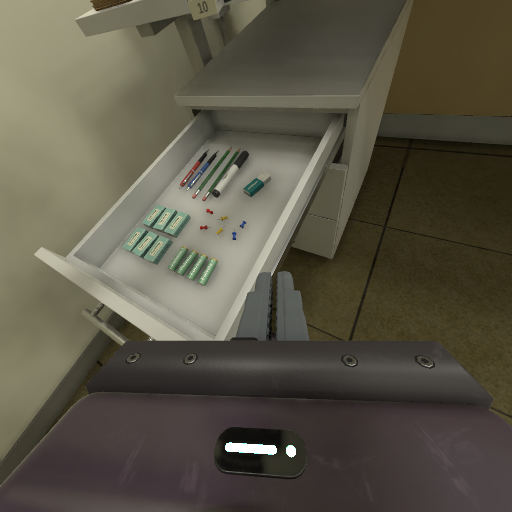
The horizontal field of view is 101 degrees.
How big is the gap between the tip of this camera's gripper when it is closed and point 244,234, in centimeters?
23.5

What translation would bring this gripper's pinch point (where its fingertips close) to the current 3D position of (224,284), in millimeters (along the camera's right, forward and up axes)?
(-67, 184, -26)

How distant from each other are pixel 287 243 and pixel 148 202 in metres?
0.347

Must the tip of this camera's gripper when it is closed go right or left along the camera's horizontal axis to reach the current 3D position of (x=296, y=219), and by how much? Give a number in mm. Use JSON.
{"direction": "right", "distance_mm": 53}

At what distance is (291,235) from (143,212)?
350 mm

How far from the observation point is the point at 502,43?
0.700 meters

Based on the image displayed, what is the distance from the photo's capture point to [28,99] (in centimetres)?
50.7

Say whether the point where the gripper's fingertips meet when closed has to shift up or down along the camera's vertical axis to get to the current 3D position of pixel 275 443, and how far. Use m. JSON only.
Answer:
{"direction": "down", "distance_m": 0.018}

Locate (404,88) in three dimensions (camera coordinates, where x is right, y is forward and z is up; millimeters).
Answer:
(647, 906, 730)

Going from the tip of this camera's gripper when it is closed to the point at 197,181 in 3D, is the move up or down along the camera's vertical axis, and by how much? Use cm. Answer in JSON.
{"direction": "up", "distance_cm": 19.9}

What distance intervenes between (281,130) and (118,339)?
0.535 meters

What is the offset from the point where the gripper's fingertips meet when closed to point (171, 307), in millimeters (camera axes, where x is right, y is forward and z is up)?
(-156, 186, -65)

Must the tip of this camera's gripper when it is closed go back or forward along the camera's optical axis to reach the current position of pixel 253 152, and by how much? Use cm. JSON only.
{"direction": "forward", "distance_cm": 33.7}

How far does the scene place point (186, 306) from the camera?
342mm

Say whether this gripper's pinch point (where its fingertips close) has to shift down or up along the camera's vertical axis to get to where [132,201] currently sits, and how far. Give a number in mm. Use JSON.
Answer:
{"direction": "up", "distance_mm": 138}

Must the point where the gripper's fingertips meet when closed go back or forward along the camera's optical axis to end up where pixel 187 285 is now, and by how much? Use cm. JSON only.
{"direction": "forward", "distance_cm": 20.0}

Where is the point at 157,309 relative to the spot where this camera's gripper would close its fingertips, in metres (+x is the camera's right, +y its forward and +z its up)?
(-0.150, 0.123, -0.052)

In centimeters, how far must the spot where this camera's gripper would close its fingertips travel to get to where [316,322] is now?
65.3

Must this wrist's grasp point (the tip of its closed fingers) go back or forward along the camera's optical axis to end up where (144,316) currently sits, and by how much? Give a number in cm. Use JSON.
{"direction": "forward", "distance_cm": 9.3}

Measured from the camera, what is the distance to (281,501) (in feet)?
0.119
